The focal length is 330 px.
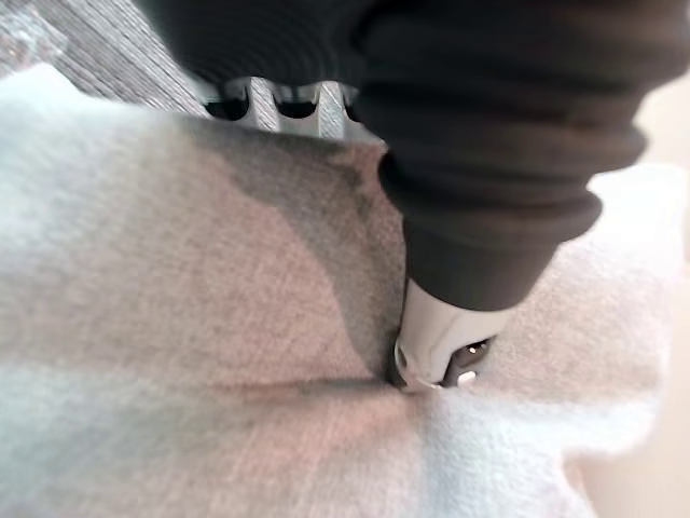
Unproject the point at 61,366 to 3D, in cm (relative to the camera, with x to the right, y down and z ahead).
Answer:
(-9.6, 3.2, 10.7)

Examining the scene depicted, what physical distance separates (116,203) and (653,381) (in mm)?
195

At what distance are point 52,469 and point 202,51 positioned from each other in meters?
0.12

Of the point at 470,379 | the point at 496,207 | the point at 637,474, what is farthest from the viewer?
the point at 637,474

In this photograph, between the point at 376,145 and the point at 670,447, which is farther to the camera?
the point at 670,447

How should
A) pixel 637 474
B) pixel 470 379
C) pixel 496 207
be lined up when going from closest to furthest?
pixel 496 207
pixel 470 379
pixel 637 474

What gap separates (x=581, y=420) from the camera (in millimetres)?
110

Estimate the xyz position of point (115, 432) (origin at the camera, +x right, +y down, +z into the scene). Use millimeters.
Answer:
(-75, 52, 103)

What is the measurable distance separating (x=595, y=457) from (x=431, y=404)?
6.2cm

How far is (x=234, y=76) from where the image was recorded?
0.08 meters

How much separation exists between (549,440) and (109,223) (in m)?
0.16

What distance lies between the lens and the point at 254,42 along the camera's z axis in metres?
0.06

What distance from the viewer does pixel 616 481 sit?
0.407 feet

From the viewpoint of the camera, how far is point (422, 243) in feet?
0.22

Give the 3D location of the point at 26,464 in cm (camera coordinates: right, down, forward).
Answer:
(-9.8, 5.9, 9.6)

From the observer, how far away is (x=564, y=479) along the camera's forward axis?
10.3 centimetres

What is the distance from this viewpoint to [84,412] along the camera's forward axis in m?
0.10

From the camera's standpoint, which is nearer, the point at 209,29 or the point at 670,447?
the point at 209,29

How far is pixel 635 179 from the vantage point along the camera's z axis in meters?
0.13

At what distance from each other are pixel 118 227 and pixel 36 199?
0.096 ft

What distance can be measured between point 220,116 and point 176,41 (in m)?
0.04

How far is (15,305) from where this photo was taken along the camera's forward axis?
0.11 meters
